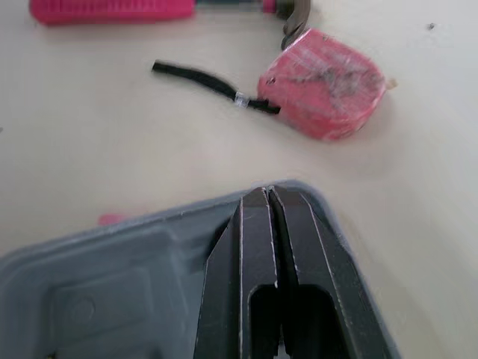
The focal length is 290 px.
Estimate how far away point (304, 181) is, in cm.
12.8
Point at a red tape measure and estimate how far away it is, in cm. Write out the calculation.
Location: (325, 75)
Edges: (283, 51), (365, 122)
Size in pixels = √((365 - 283)² + (122 - 51)²) = 108 px
True size ≈ 5.5 cm
Depth = focal length × true size / size in pixels = 290 × 5.5 / 108 = 14.8 cm
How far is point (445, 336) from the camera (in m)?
0.098
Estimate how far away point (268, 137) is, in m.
0.139
